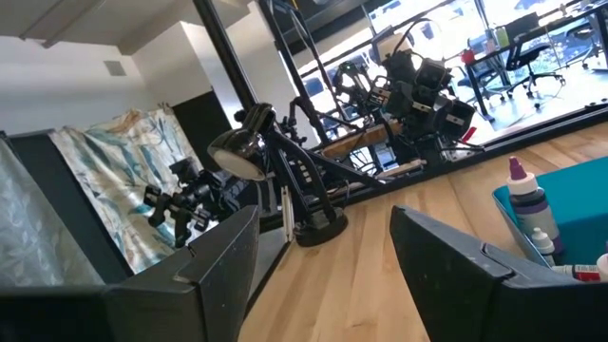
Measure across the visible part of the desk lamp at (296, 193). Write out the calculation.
Physical span ≈ 30.2 cm
Edges: (239, 128), (333, 236)
Span in pixels = sqrt((333 - 239)^2 + (236 - 128)^2) = 143 px
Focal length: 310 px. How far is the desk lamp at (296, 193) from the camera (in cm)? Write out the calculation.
Distance from the camera = focal length * physical span / span in pixels = 310 * 30.2 / 143 = 65.5 cm
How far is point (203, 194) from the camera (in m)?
0.904
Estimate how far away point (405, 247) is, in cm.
9.5
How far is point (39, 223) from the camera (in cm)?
194.7
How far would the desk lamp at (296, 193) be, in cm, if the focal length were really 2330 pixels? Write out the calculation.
Distance from the camera = focal length * physical span / span in pixels = 2330 * 30.2 / 143 = 492.1 cm
